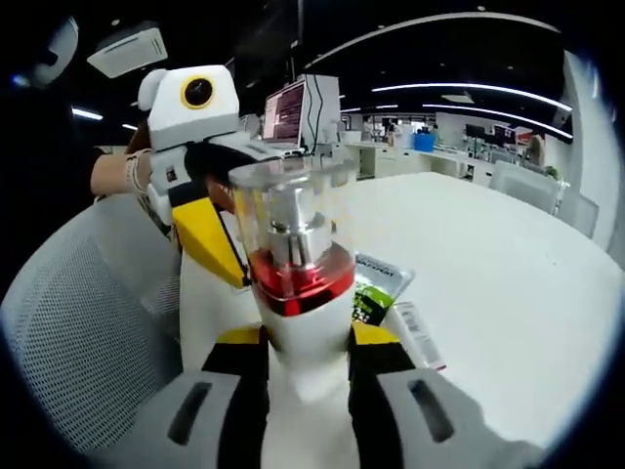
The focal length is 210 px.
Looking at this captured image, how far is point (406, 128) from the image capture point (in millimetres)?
2398

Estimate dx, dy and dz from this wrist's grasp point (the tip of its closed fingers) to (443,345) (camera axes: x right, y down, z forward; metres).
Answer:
(0.118, 0.053, 0.019)

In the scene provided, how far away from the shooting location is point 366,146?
9.689ft

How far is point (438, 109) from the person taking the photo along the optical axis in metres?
3.825

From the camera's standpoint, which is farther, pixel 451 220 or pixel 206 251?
pixel 451 220

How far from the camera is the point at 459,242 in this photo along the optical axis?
1.005ft

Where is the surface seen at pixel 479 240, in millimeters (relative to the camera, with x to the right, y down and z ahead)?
(334, 14, 303)

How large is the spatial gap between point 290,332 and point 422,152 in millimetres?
2729

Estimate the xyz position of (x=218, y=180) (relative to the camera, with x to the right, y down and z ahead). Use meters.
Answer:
(-0.080, -0.047, 0.163)

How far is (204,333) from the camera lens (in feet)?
0.598

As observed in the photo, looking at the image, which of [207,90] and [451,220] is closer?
[207,90]

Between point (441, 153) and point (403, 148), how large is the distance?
55.8 centimetres

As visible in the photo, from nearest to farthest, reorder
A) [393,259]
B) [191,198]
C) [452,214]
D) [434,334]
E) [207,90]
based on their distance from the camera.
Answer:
[191,198] < [207,90] < [434,334] < [393,259] < [452,214]

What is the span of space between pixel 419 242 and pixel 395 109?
5.824 meters

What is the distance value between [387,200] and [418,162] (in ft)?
7.377

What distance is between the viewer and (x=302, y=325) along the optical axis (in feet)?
0.229

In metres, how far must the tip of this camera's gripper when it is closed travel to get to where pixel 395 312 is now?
0.080

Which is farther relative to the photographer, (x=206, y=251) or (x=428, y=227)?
(x=428, y=227)

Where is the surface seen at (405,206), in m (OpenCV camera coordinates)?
(0.241, -0.069, 0.477)

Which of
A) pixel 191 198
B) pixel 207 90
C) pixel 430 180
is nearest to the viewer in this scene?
pixel 191 198

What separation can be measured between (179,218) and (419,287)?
0.256m

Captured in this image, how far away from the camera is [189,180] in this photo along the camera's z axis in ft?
0.336

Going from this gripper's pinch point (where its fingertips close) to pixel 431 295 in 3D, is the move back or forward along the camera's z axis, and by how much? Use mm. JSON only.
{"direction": "forward", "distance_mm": 83}

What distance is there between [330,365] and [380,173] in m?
3.155

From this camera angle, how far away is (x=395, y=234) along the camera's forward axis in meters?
0.352

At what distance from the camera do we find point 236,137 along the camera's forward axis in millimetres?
153

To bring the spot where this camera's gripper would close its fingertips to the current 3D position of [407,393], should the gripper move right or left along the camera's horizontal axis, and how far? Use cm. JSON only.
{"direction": "right", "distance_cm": 2.0}
